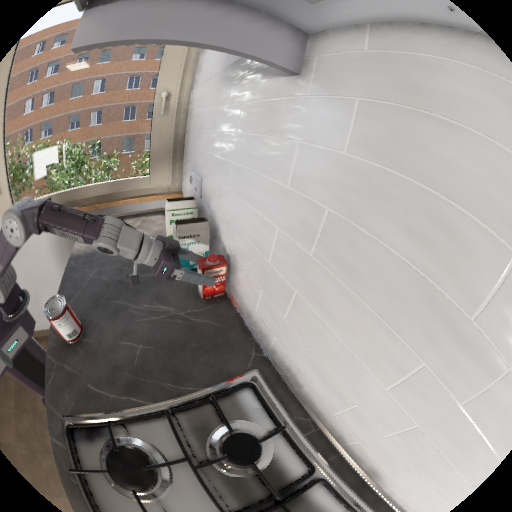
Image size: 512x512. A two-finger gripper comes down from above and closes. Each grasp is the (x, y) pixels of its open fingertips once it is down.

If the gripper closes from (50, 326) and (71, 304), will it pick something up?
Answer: Yes

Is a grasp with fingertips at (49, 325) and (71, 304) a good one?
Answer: Yes

